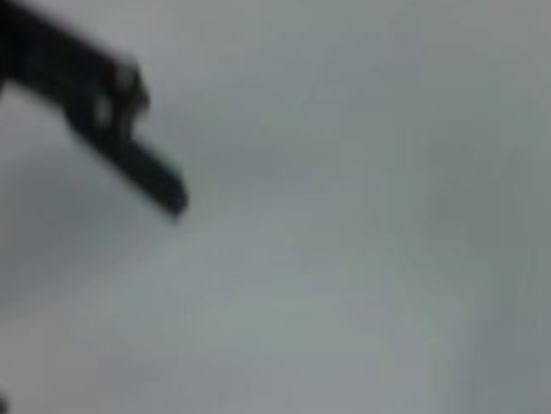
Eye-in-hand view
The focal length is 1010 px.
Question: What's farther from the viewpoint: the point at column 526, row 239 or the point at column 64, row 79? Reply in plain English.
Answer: Farther: the point at column 526, row 239

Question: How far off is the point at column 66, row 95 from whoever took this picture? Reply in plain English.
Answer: The camera is 9.7 in from the point at column 66, row 95.

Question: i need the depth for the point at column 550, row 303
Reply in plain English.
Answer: Roughly 13.2 in.

